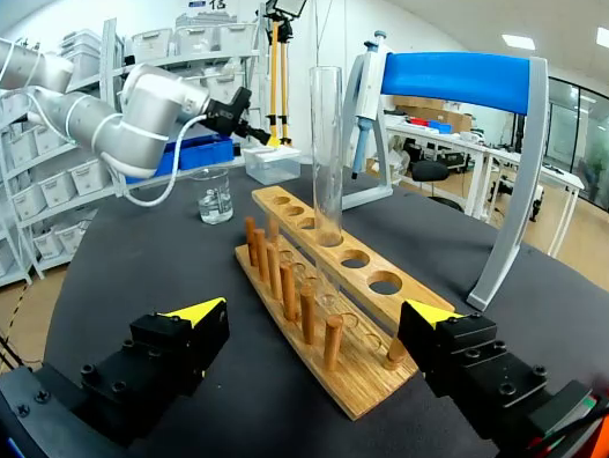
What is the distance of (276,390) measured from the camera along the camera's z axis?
0.16 meters

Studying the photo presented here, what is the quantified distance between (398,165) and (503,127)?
3747 mm

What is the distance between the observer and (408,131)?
170.5cm

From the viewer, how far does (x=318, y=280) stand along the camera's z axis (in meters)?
0.24

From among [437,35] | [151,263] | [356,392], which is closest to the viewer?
[356,392]

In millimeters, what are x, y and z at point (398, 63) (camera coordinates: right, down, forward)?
(128, -230, 263)

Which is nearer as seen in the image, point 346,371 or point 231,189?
point 346,371

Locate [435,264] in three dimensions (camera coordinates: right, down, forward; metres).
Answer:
(0.166, 0.047, 0.278)

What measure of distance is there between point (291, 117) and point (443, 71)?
2.38 metres

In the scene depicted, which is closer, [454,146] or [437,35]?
[454,146]

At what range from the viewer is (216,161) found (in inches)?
64.61

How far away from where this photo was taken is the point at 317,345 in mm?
181

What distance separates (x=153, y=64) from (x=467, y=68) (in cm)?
180.3

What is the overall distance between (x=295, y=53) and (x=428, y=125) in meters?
1.53

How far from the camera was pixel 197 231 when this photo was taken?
1.224 feet

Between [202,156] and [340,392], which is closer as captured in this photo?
[340,392]

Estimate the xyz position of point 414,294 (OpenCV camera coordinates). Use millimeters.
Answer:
(65, 39, 131)

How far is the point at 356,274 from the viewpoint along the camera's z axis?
152mm

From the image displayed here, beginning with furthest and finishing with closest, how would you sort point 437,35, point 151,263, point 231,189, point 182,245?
point 437,35 → point 231,189 → point 182,245 → point 151,263

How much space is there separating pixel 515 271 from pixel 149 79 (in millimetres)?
629

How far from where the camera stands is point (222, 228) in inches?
15.00

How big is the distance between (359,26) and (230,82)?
209.5 centimetres

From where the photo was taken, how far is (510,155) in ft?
3.92
